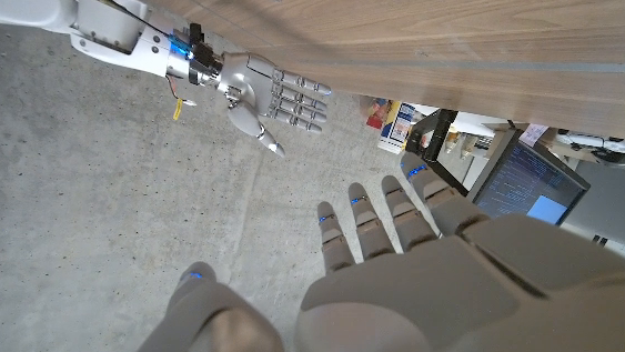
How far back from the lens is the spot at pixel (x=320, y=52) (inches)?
Around 21.8 inches.

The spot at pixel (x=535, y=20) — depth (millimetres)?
Estimated at 217 millimetres.

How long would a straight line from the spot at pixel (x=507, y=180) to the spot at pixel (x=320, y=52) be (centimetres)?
It comes to 51.5 centimetres.

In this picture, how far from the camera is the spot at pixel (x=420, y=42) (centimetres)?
The camera is 33.6 centimetres from the spot at pixel (x=420, y=42).

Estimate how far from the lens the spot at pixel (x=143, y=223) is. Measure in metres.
Close to 0.805 metres.

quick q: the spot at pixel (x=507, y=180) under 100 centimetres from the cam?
yep

